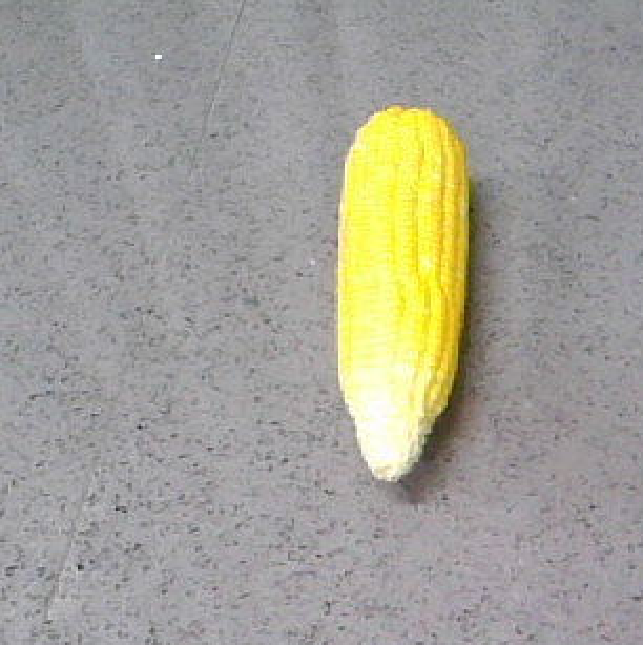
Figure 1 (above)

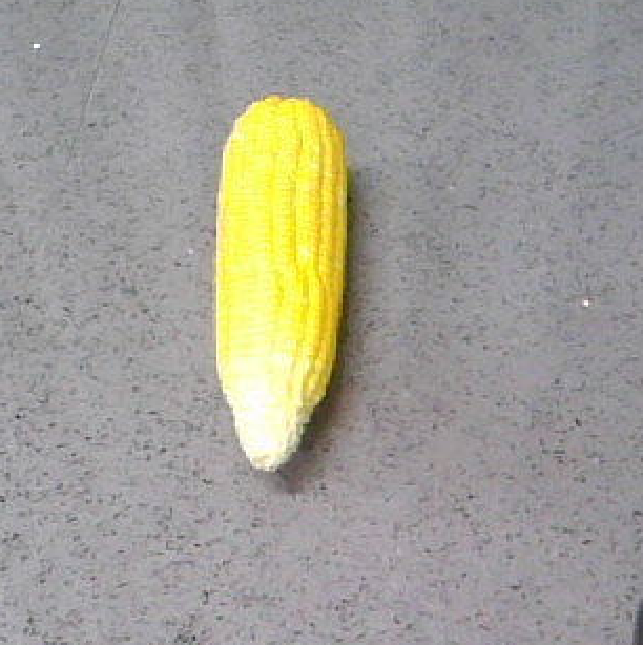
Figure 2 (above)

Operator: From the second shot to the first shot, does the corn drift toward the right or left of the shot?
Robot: right
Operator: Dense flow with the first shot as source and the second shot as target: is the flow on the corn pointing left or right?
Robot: left
